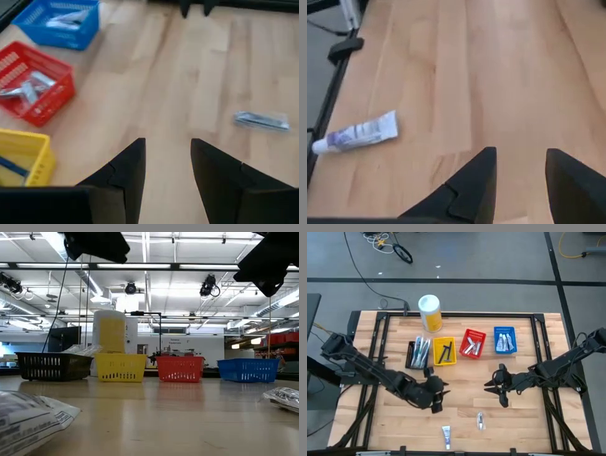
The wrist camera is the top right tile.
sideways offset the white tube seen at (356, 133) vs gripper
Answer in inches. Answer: 6.9 inches to the left, approximately.
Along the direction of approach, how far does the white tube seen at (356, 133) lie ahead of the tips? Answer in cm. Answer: Looks like 21.5 centimetres.
